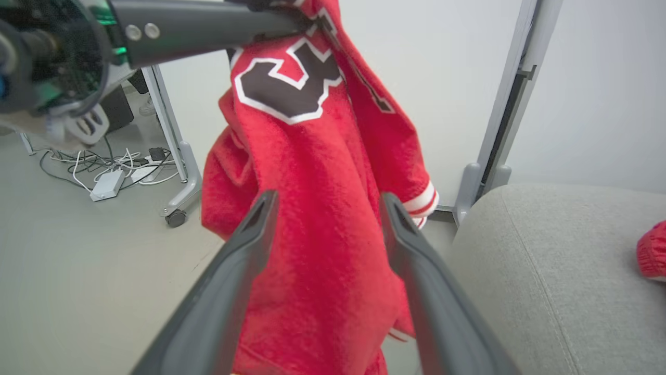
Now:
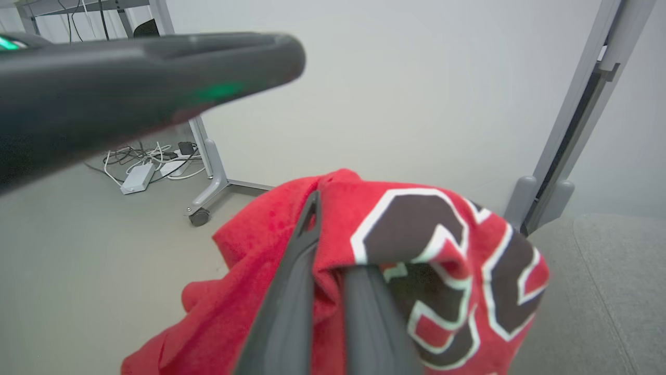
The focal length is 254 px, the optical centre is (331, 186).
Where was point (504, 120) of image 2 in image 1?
[450, 115]
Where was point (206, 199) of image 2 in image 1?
[183, 200]
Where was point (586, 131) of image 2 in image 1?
[516, 122]
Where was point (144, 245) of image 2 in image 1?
[120, 248]
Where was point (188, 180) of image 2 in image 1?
[160, 185]
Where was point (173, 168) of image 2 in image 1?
[144, 174]
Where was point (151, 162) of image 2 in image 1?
[120, 169]
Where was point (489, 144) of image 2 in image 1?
[440, 136]
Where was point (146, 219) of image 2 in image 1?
[120, 223]
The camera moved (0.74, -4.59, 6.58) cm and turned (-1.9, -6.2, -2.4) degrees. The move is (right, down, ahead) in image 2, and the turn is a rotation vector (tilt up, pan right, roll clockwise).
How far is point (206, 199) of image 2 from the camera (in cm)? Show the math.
Match in image 1: (183, 200)
Lens distortion: small
With the camera's turn undone = (183, 200) rotated by (1.9, 6.2, 2.4) degrees = (218, 186)
Disparity in y = 186 - 199 = -13 px
Pixels from centre = 186 - 186 = 0 px
Depth = (focal length × move down - pixels from centre × move ahead) / disparity = (254 × (-4.59) - 0 × 6.58) / (-13) = (-1165.86 - 0) / (-13) = -1165.86 / (-13) = 89.7 cm
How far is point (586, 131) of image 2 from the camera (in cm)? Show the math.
Match in image 1: (516, 122)
Lens distortion: too large to triangulate
Depth by eye ≈ 51.0 cm
